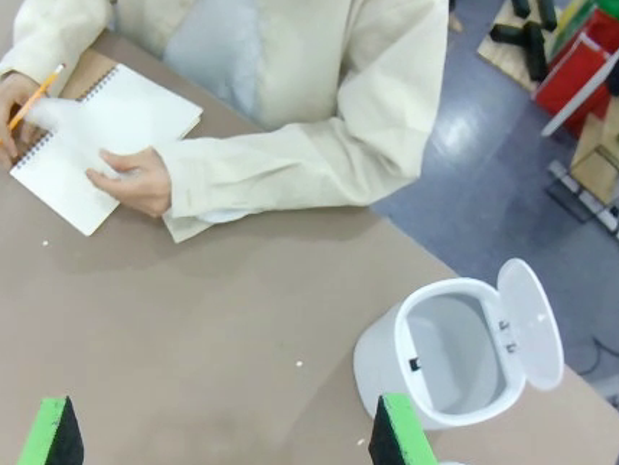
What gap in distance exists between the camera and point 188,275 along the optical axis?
1.862ft

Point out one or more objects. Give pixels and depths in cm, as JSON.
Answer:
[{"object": "small white bin", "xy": [445, 353], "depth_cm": 56.2}]

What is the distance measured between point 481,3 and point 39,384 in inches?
97.20

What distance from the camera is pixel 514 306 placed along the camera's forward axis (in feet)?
1.461

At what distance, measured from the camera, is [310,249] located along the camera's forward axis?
1.999ft

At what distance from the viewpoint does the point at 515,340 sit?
0.460 meters

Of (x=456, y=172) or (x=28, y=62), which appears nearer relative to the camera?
(x=28, y=62)

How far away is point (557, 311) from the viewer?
5.561 feet

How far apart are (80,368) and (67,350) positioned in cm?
2.5

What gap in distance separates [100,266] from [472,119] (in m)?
1.715

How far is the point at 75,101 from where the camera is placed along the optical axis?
2.004 feet

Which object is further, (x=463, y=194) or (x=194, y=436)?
(x=463, y=194)

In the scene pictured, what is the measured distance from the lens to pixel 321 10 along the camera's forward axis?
21.38 inches

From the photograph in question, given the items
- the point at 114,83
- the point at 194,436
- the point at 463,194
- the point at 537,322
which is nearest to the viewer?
the point at 537,322

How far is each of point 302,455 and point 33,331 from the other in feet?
1.050

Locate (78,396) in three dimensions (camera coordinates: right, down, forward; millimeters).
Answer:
(-240, 168, 490)

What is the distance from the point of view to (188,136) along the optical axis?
63.8 centimetres

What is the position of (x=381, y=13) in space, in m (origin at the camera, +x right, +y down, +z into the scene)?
(0.078, -0.232, 0.520)
